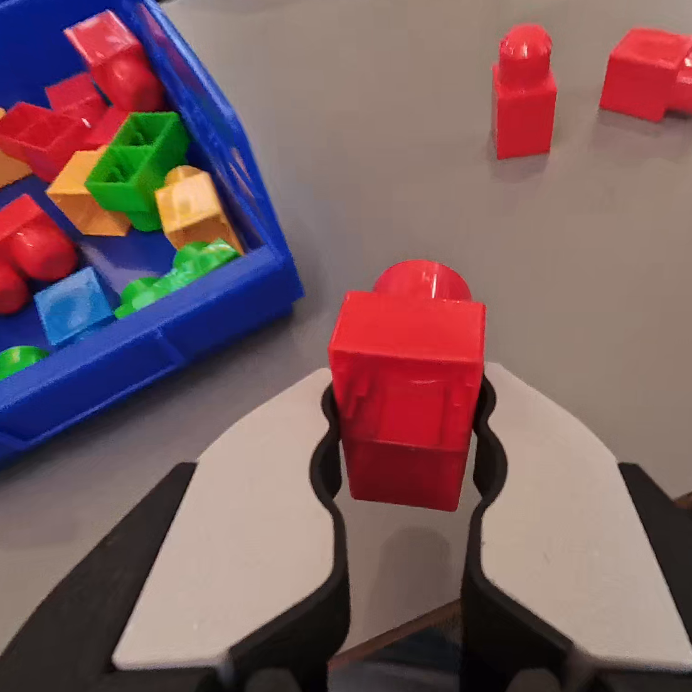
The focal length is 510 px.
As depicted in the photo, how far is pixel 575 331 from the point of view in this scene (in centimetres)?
22.8

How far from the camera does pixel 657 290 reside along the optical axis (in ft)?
0.754

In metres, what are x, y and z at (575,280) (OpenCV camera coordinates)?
(0.117, -0.032, 0.245)

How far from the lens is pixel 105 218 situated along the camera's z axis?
341 mm

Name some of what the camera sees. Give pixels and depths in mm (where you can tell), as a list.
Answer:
- red block (404, 394): 107 mm
- blue bin (212, 120)

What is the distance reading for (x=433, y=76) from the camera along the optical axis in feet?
1.228

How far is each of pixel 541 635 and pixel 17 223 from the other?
0.343 meters

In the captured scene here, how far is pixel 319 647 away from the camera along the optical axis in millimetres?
69

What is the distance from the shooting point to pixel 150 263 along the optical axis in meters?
0.325

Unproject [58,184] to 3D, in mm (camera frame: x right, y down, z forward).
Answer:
(-160, -88, 330)

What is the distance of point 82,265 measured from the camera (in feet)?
1.110

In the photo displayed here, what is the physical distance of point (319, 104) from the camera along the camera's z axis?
15.18 inches
